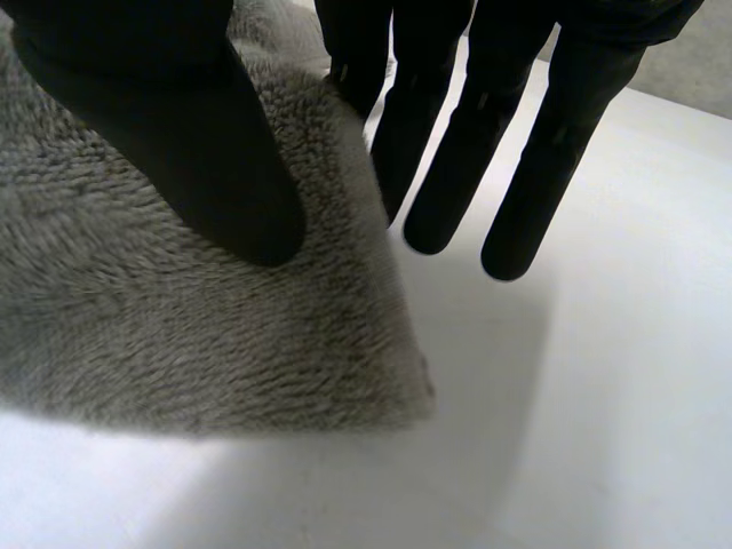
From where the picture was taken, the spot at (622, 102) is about 44 centimeters away.
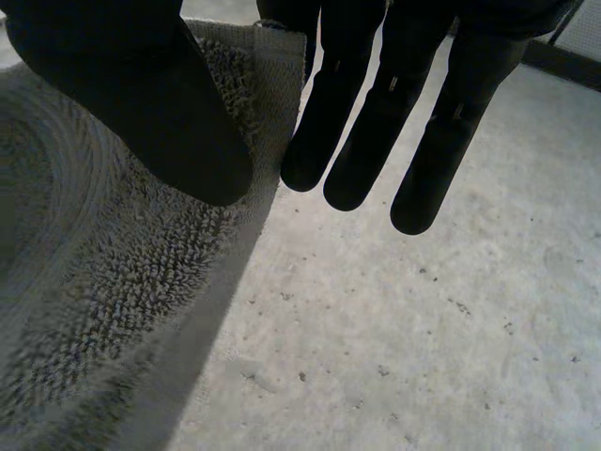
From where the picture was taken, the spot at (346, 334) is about 52 centimeters away.
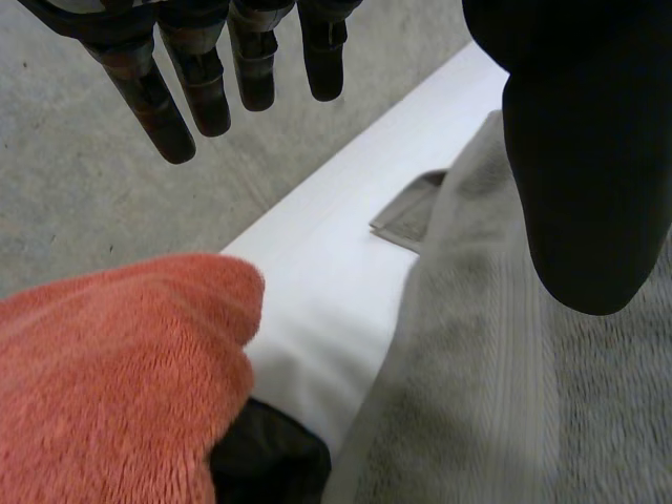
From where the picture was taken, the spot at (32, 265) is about 50 centimeters away.
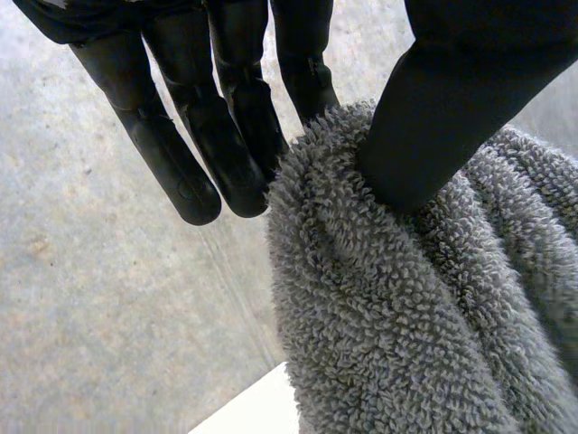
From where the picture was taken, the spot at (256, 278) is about 71 centimeters away.
